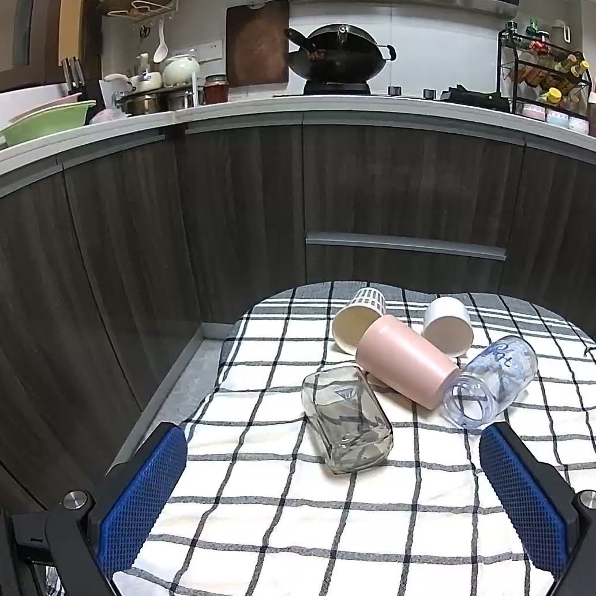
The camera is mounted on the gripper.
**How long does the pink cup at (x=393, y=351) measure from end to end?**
10.9 centimetres

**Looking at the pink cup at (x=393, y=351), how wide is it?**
6.6 centimetres

